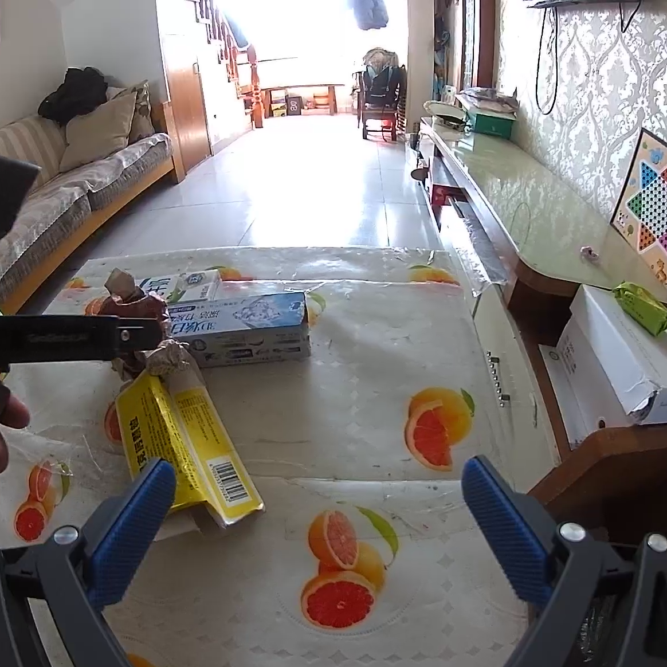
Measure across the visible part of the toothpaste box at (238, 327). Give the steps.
Real span: about 5.7 cm
Edges: (235, 297), (242, 364)
Span in pixels = sqrt((242 - 235)^2 + (364 - 297)^2) = 67 px
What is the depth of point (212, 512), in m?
0.179
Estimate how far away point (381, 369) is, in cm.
28.3
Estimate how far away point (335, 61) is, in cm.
322.9
